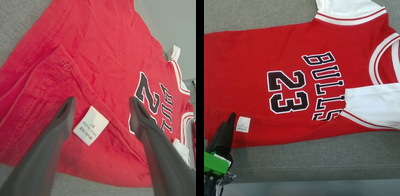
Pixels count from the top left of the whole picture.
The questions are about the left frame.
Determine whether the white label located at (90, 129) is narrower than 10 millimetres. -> Nope.
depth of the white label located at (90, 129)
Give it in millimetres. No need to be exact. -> It's 121 millimetres away.
